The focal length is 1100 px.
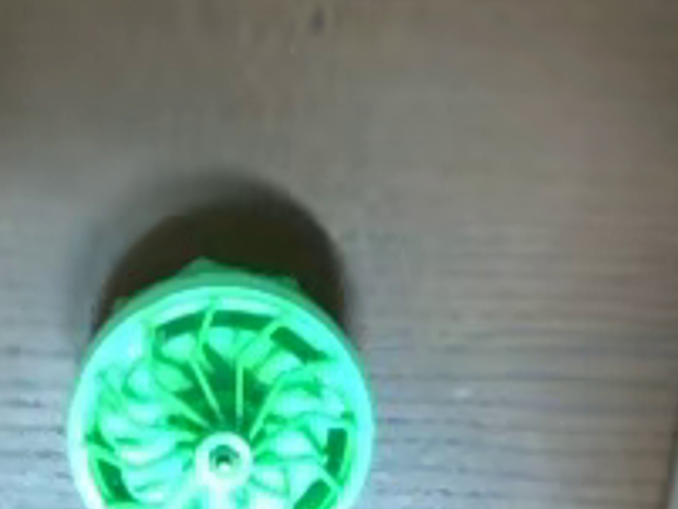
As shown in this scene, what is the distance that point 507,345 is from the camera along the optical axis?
21.3 cm

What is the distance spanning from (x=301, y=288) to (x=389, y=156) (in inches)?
1.15

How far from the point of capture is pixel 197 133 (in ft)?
0.648

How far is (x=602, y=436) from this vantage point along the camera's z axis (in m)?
0.218

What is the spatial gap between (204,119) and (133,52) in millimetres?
18

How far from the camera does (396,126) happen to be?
20.3 centimetres

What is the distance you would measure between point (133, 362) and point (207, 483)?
0.91 inches

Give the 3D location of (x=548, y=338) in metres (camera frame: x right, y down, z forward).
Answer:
(0.039, 0.016, 0.213)

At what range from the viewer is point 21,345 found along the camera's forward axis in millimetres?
200

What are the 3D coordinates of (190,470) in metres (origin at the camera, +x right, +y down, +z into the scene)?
(-0.025, 0.035, 0.180)

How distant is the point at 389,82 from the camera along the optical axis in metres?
0.201

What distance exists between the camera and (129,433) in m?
0.180

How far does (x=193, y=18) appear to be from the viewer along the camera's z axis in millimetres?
194

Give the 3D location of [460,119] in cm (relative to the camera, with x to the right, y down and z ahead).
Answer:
(2.2, -2.5, 20.4)

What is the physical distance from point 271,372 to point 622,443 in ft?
0.252

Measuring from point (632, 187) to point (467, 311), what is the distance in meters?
0.039

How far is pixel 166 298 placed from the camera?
178 mm

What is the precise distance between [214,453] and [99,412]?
0.020 meters
